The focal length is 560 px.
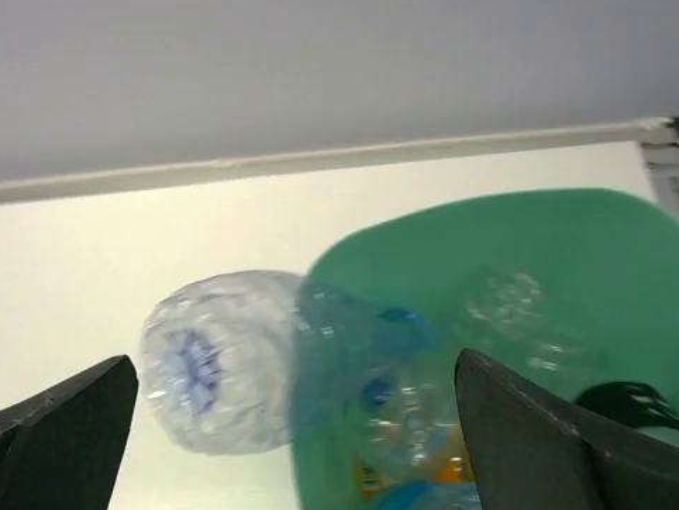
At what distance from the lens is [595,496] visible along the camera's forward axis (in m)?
0.07

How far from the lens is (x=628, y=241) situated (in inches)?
12.22

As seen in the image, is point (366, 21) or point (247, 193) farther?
point (247, 193)

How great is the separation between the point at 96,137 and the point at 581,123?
583mm

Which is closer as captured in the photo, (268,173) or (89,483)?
(89,483)

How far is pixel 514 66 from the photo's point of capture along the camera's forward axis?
1.960 feet

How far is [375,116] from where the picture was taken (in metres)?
0.66

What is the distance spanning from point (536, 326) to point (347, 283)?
5.46 inches

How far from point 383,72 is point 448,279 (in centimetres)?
33.7

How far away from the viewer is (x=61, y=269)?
2.152 feet

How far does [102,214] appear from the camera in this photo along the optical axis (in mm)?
695

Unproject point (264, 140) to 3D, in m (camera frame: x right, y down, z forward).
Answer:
(-0.094, -0.141, 0.695)

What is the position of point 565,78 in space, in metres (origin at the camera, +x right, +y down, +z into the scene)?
(0.238, -0.186, 0.609)

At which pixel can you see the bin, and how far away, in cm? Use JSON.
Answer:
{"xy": [593, 230], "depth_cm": 31.9}

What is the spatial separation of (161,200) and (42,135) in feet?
0.57

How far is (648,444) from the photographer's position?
84mm

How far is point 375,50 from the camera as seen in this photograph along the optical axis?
58.2cm

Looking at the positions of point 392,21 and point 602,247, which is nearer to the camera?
point 602,247
